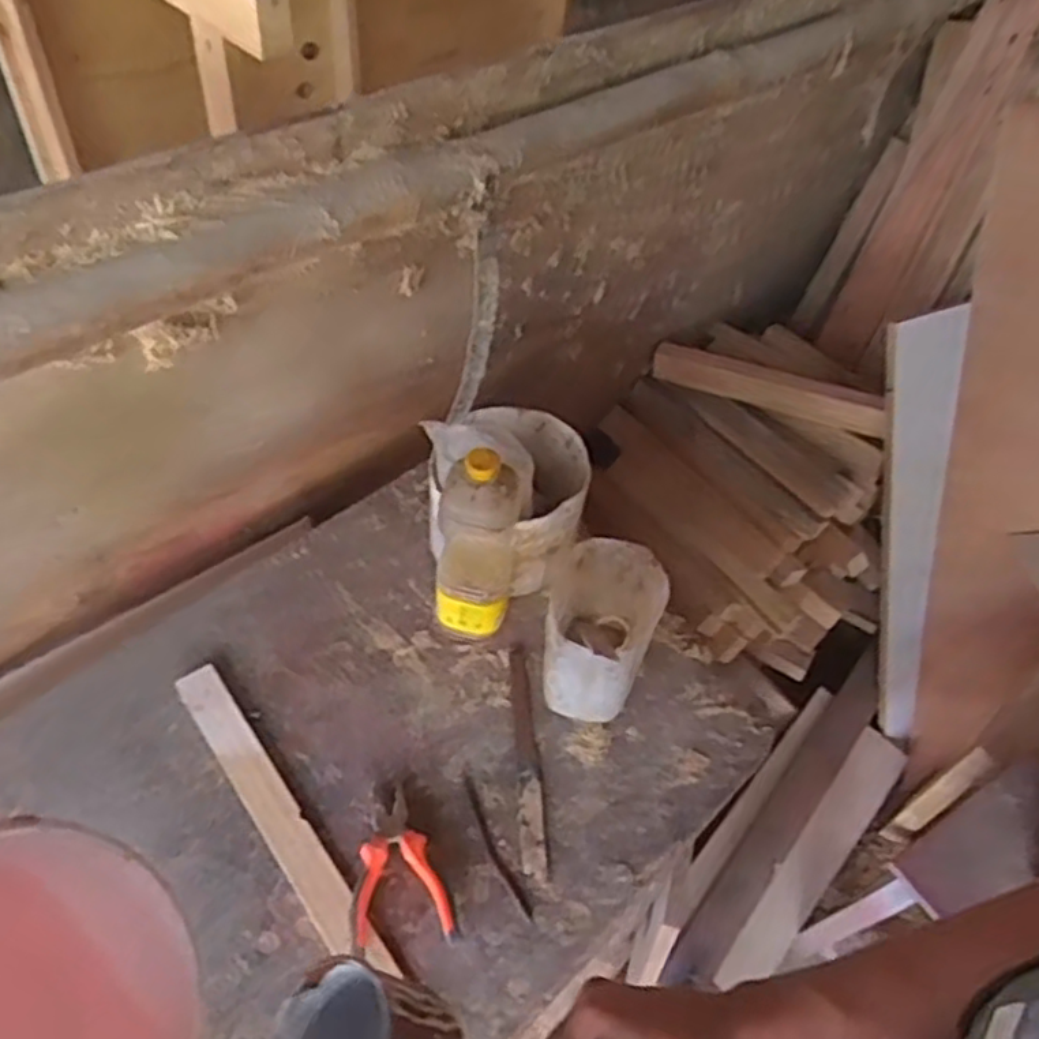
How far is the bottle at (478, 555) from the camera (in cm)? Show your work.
Edge pixels: (487, 447), (465, 637)
Actual size parallel to the image plane ≈ 19.1 cm
Apparent size = √((487 - 465)² + (637 - 447)²) = 191 px
Focal length ≈ 880 px
Distance from the camera = focal length × actual size / apparent size = 880 × 19.1 / 191 = 88.0 cm
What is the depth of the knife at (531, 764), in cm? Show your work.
Edge pixels: (520, 644), (536, 883)
Actual size parallel to the image plane ≈ 24.1 cm
Apparent size = √((536 - 520)² + (883 - 644)²) = 240 px
Distance from the camera = focal length × actual size / apparent size = 880 × 24.1 / 240 = 88.4 cm
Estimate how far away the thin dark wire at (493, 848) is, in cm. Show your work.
Edge pixels: (462, 775), (529, 922)
Actual size parallel to the image plane ≈ 15.0 cm
Apparent size = √((529 - 462)² + (922 - 775)²) = 162 px
Distance from the camera = focal length × actual size / apparent size = 880 × 15.0 / 162 = 81.5 cm
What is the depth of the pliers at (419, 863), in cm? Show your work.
Edge pixels: (399, 780), (357, 956)
Actual size parallel to the image plane ≈ 16.4 cm
Apparent size = √((399 - 357)² + (956 - 780)²) = 181 px
Distance from the camera = focal length × actual size / apparent size = 880 × 16.4 / 181 = 79.7 cm
